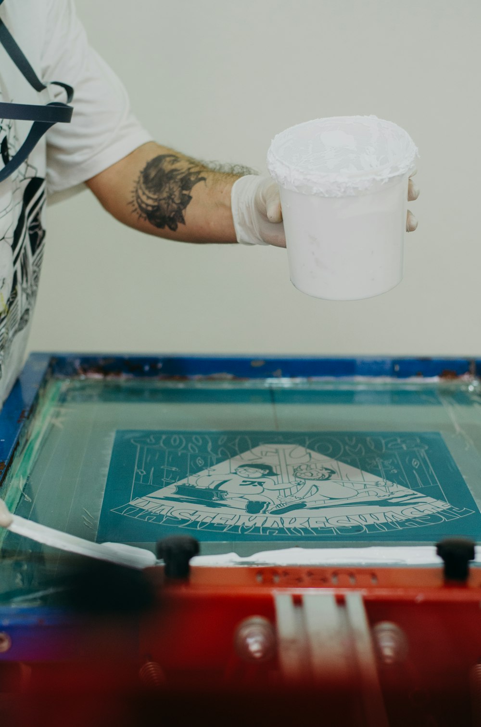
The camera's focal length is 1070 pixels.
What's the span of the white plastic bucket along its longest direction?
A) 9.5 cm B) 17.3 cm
B) 17.3 cm
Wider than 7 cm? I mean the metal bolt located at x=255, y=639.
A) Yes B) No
B) No
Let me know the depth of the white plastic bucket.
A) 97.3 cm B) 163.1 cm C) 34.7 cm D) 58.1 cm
A) 97.3 cm
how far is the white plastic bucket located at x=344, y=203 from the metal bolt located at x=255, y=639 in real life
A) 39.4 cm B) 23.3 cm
A) 39.4 cm
